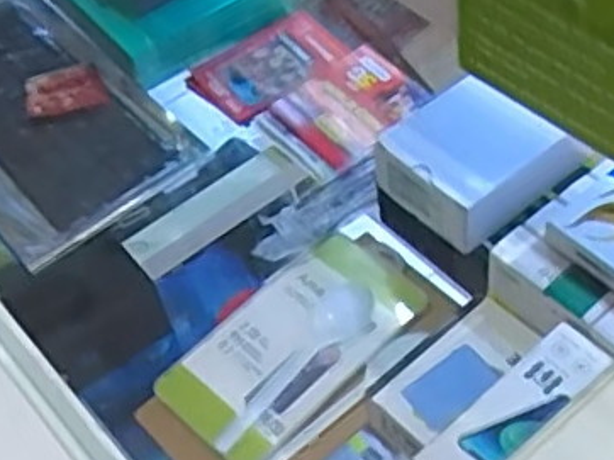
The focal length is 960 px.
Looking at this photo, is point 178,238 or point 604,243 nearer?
point 604,243

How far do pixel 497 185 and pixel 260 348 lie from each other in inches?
7.09

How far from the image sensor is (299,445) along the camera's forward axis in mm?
568

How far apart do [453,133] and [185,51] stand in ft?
0.935

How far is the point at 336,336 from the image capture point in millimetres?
601

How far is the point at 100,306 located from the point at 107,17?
1.044 ft

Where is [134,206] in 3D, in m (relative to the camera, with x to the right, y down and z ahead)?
(-0.125, -0.017, 0.711)

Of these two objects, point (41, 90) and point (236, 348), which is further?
point (41, 90)

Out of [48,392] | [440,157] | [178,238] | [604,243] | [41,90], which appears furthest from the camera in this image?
[41,90]

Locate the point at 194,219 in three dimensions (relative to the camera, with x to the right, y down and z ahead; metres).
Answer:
(-0.081, -0.007, 0.700)

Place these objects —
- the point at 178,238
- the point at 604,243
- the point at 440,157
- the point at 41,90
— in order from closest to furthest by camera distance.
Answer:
the point at 604,243, the point at 440,157, the point at 178,238, the point at 41,90

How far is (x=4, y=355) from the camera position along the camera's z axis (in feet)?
1.113

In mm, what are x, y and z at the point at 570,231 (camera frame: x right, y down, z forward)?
(149, 1, 532)

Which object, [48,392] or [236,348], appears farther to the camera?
[236,348]

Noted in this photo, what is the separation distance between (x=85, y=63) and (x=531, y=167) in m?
0.390

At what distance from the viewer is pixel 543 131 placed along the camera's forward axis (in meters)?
0.579

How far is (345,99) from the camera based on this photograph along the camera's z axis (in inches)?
28.73

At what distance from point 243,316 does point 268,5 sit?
0.298 m

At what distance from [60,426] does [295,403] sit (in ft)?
0.899

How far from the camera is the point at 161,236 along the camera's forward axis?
693 millimetres

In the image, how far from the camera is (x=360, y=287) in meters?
0.622

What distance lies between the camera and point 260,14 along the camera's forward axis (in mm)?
806

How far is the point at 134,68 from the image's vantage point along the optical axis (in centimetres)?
77.3
